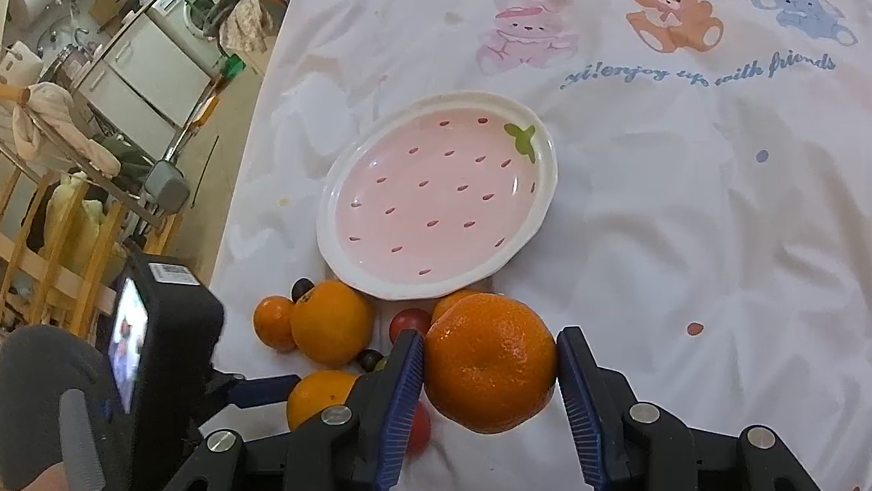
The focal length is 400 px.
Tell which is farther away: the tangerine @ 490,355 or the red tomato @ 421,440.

The more distant is the red tomato.

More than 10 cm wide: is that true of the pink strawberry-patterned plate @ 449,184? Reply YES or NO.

YES

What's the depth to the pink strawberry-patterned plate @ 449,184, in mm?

About 333 mm.

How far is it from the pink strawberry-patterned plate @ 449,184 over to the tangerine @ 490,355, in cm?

Approximately 24.1 cm.

